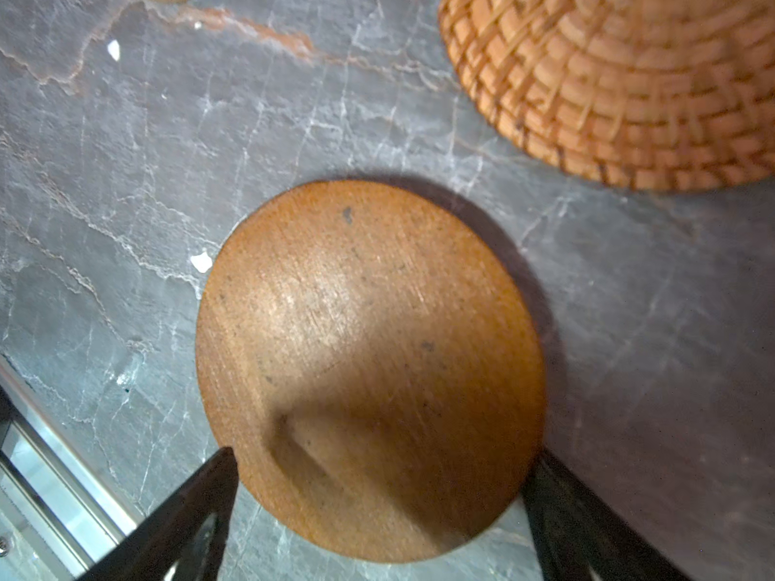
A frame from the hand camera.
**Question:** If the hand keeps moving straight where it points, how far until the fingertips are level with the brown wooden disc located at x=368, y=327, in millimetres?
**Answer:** 16 millimeters

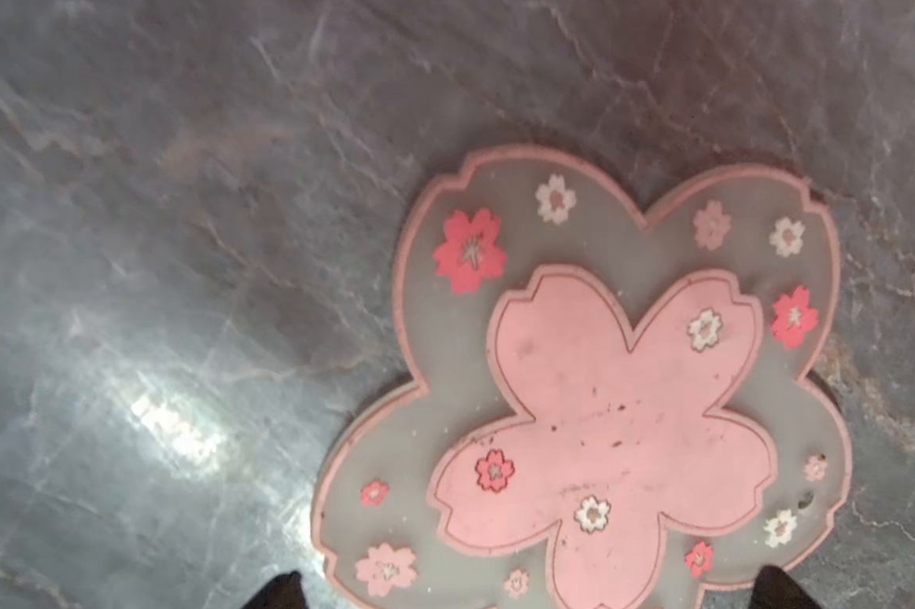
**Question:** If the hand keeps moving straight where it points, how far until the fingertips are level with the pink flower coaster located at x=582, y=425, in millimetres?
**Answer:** 52 millimeters

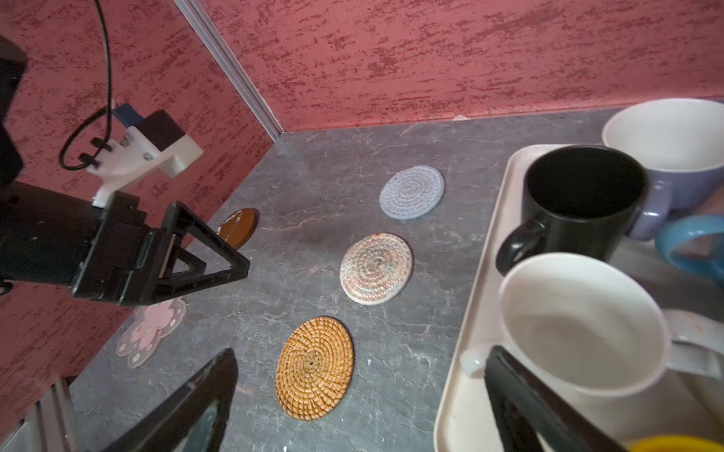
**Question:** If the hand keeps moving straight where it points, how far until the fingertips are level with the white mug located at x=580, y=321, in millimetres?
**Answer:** 89 millimeters

